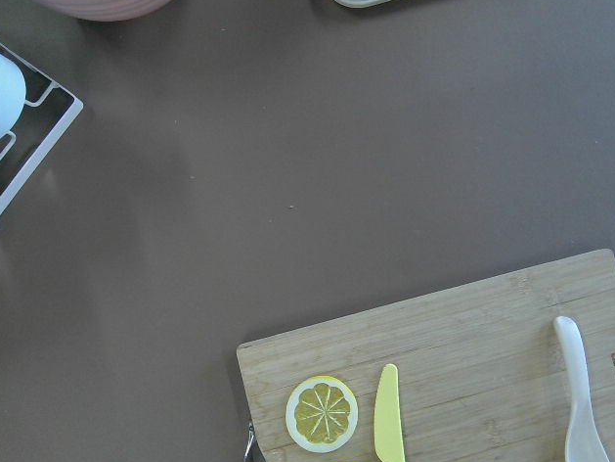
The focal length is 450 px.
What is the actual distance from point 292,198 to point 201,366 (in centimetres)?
16.4

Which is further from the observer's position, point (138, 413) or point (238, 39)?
point (238, 39)

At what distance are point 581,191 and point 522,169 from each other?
5.6 cm

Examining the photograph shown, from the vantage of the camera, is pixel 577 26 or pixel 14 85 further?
pixel 577 26

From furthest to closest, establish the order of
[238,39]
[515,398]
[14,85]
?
[238,39] > [515,398] > [14,85]

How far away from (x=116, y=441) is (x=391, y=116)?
1.204 feet

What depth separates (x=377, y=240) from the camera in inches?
15.78

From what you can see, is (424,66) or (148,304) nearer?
(148,304)

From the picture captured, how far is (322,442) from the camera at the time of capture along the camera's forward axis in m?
0.362

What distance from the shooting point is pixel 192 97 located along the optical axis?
16.18 inches

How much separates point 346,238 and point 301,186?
0.061 meters

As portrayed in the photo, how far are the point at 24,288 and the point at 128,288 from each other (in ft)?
0.292

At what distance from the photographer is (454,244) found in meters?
0.402

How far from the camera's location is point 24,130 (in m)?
0.398

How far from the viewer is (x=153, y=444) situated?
1.241ft

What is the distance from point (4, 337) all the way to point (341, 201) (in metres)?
0.312

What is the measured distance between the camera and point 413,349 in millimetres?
376

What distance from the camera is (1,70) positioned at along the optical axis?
309 millimetres

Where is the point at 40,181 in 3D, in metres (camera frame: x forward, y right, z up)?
(0.400, -0.236, 0.044)

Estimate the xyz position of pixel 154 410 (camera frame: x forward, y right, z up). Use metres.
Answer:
(0.381, -0.128, -0.151)

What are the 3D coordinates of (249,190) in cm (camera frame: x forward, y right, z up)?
(40.3, -5.1, 3.6)

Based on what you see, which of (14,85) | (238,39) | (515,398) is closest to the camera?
(14,85)

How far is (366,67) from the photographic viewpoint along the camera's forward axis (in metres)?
0.417
